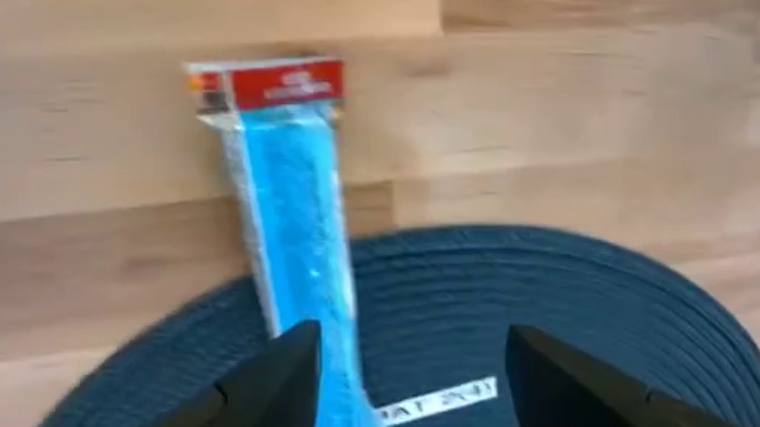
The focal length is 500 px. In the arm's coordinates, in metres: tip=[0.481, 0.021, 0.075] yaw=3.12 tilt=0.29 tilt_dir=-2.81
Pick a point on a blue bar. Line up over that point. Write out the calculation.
Blue bar: pixel (295, 243)
Going straight down, the gripper lands at: (357, 273)
Error right in the picture: about -0.023 m
Error up in the picture: about 0.015 m
Picture right, in the arm's axes = (cos(yaw), sin(yaw)) = (cos(3.12), sin(3.12)) = (-1.000, 0.022)
Picture up, in the arm's axes = (-sin(yaw), cos(yaw)) = (-0.022, -1.000)
Move = error right * picture right + error up * picture up = -0.023 * (-1.000, 0.022) + 0.015 * (-0.022, -1.000) = (0.023, -0.016) m
New position = tip + move = (0.481, 0.021) + (0.023, -0.016) = (0.504, 0.005) m
Distance to move = sqrt(0.023^2 + (-0.016)^2) = 0.028 m
Lined up before the move (within 0.02 m)? 0.028 >= 0.02, so no
